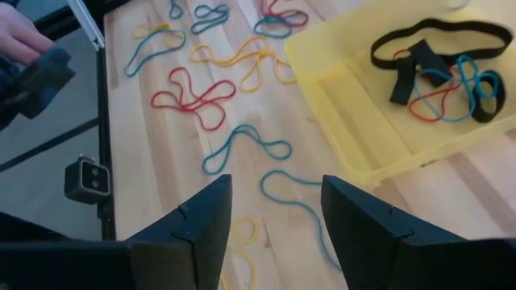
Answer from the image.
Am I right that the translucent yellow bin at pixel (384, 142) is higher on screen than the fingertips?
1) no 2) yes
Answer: 2) yes
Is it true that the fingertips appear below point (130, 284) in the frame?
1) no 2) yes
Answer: 1) no
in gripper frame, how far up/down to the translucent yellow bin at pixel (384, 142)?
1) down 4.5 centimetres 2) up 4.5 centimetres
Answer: 1) down 4.5 centimetres
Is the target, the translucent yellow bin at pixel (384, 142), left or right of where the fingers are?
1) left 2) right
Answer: 2) right
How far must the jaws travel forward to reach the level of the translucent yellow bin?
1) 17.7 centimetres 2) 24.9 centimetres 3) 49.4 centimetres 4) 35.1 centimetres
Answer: 1) 17.7 centimetres
